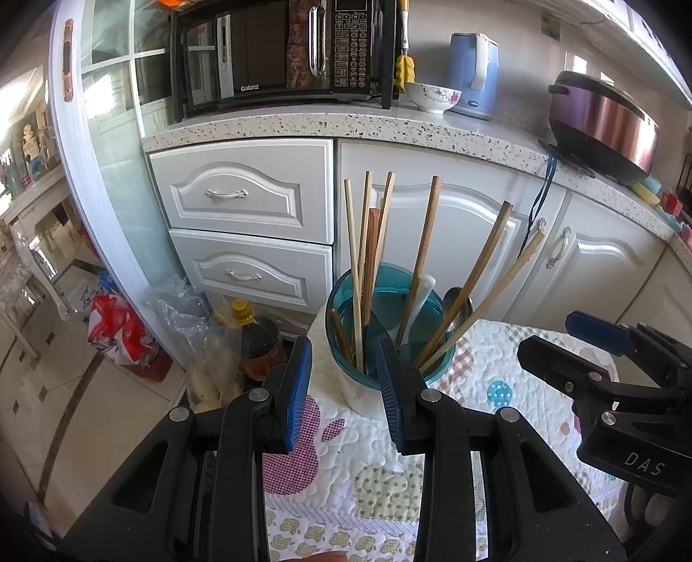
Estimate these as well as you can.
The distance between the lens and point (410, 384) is 0.09 m.
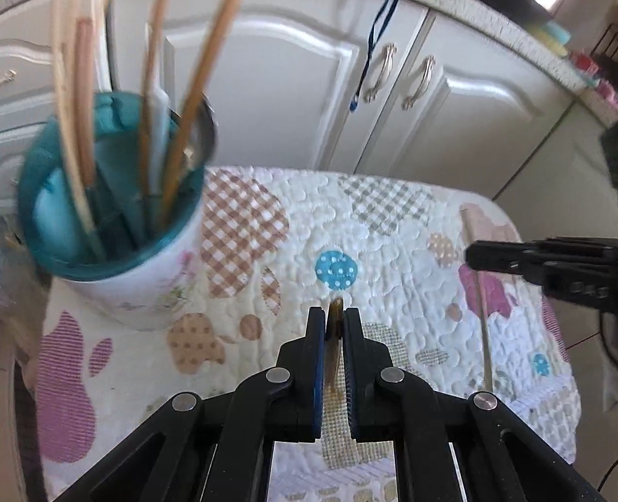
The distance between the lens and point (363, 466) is 0.19 m.
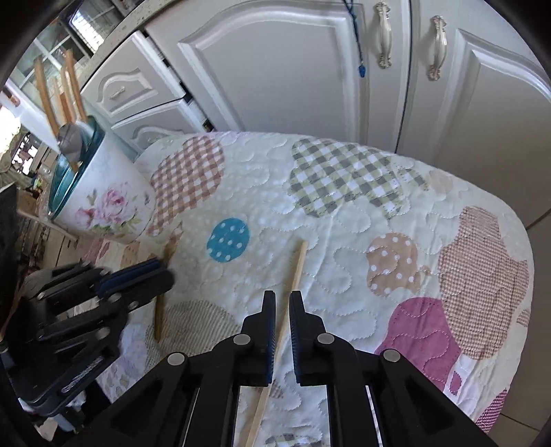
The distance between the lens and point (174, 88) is 0.34 m.
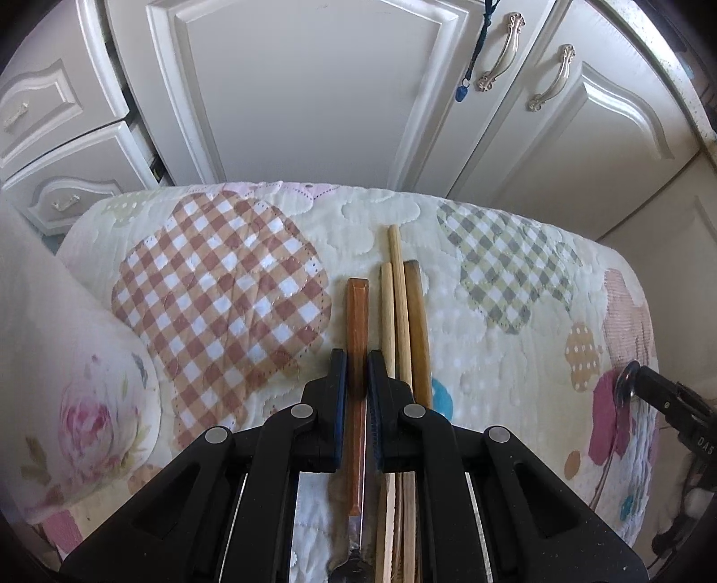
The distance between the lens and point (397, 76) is 0.22 m.
